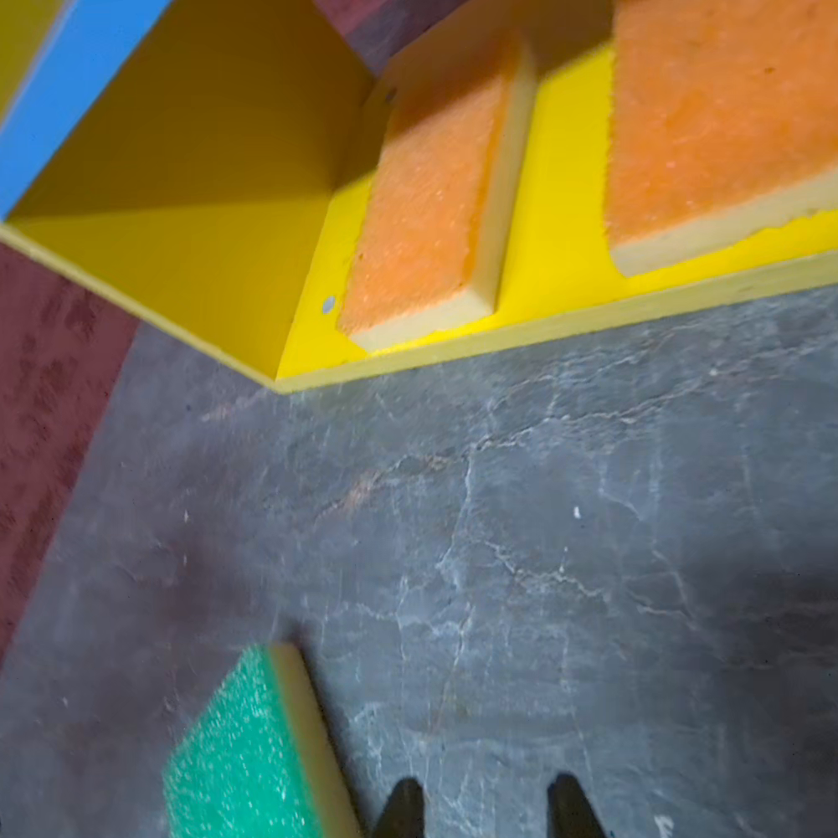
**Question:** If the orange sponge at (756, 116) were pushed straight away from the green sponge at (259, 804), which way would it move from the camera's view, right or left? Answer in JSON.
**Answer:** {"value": "right"}

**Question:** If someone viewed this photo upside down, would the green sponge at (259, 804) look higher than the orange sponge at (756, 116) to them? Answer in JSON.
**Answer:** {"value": "yes"}

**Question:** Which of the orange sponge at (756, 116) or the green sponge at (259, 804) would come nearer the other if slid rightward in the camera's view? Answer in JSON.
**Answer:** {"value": "the green sponge"}

